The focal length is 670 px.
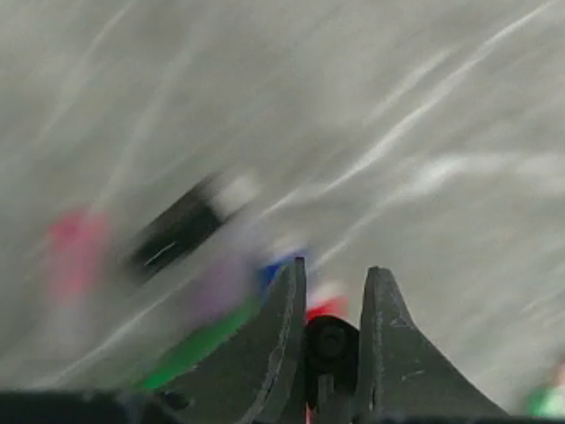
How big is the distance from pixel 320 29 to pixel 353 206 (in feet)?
0.217

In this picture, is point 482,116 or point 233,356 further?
point 482,116

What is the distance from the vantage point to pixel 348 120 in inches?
9.48

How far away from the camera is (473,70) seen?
0.264 metres

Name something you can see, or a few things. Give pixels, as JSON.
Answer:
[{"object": "small black pen cap", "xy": [329, 360]}]

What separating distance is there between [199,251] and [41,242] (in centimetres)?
4.8

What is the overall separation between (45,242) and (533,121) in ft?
0.675

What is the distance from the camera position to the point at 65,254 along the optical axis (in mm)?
205

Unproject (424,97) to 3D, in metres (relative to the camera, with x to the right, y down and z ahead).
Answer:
(0.056, -0.045, 0.255)

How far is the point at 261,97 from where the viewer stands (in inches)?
8.79

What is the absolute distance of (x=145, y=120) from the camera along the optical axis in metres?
0.207

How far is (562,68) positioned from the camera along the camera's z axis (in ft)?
0.949

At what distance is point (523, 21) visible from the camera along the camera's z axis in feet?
0.890

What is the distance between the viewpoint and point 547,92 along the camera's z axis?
288mm

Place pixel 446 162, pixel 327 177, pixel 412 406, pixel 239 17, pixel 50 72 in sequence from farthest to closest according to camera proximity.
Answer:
pixel 446 162, pixel 327 177, pixel 239 17, pixel 50 72, pixel 412 406

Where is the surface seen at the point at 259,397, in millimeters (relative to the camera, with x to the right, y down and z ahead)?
(-2, 22, 79)

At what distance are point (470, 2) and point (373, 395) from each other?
0.215 metres

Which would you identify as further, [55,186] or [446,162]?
[446,162]
